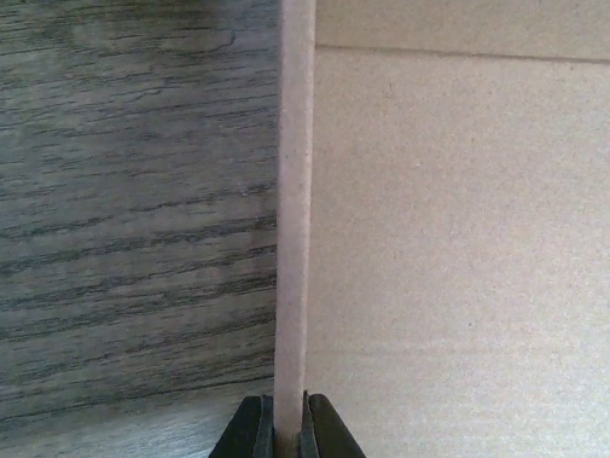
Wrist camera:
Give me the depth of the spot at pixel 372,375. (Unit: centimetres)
11.5 cm
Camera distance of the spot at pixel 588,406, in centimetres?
12.5 cm
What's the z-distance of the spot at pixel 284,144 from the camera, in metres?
0.078 m
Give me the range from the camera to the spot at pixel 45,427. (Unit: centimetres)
12.5 cm
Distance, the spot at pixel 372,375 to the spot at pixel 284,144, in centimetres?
6.5 cm
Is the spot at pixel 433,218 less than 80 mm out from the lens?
no
